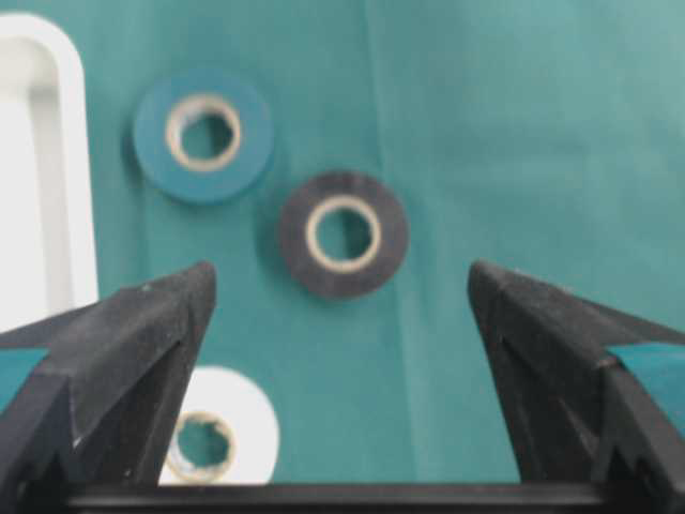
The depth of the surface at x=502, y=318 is 14 centimetres.
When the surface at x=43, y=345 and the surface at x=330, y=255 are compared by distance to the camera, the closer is the surface at x=43, y=345.
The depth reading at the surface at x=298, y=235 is 35 centimetres.
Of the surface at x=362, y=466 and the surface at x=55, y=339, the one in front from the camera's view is the surface at x=55, y=339.
